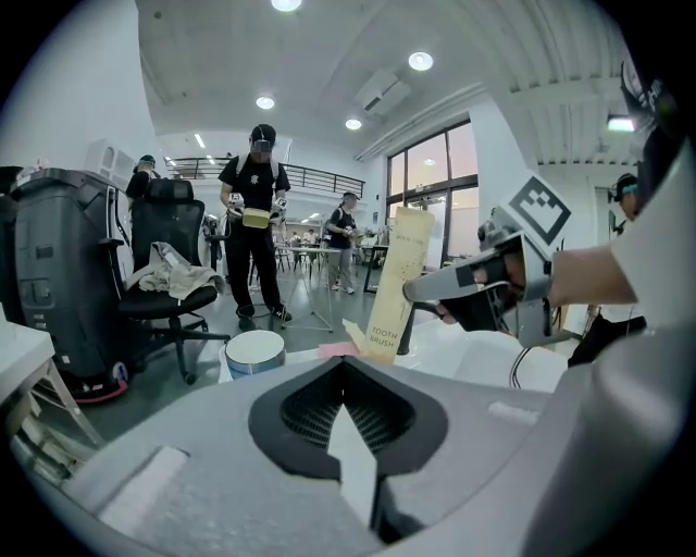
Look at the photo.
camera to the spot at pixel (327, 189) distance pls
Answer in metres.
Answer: Estimated at 5.773 metres.
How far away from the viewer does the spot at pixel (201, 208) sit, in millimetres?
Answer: It's about 897 millimetres away.
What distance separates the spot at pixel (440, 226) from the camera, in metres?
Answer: The camera is 4.081 metres from the spot at pixel (440, 226).
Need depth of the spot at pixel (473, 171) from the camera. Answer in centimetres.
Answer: It's roughly 301.4 centimetres from the lens.
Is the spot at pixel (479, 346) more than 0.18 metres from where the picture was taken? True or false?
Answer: true
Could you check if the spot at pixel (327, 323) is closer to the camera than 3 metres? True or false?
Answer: true
